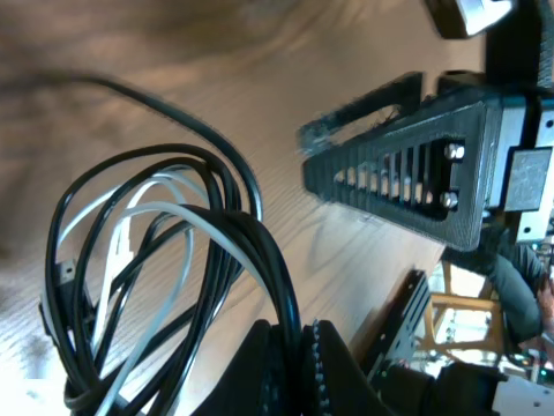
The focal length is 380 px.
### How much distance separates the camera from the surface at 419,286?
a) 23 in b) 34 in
a

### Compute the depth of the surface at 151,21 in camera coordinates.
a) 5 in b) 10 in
b

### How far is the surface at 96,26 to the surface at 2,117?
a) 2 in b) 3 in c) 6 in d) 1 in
b

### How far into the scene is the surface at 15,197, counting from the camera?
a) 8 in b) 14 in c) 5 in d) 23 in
a

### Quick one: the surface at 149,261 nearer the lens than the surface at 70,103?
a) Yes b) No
b

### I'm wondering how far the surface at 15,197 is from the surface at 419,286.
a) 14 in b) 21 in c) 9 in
b

